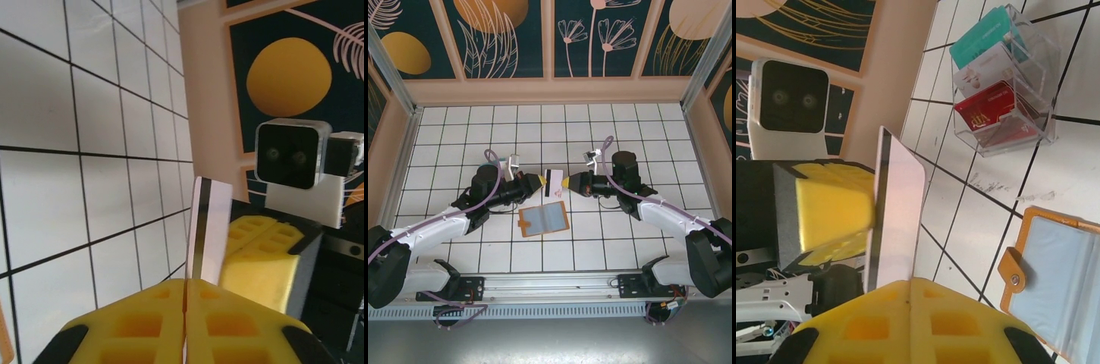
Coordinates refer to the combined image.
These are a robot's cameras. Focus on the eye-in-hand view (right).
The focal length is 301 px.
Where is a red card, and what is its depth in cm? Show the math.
Location: (991, 110)
Edges: (980, 92), (996, 123)
Size in pixels = sqrt((996 - 980)^2 + (123 - 92)^2) = 35 px
Physical size: about 3.5 cm
Distance = focal length * physical size / size in pixels = 301 * 3.5 / 35 = 30.1 cm
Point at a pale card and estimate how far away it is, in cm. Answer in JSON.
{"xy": [983, 68], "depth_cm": 30.5}
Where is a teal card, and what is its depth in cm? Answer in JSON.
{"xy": [987, 38], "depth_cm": 30.0}
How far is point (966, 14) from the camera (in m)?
0.48
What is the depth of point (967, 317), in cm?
6.9
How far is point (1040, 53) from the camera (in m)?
0.29
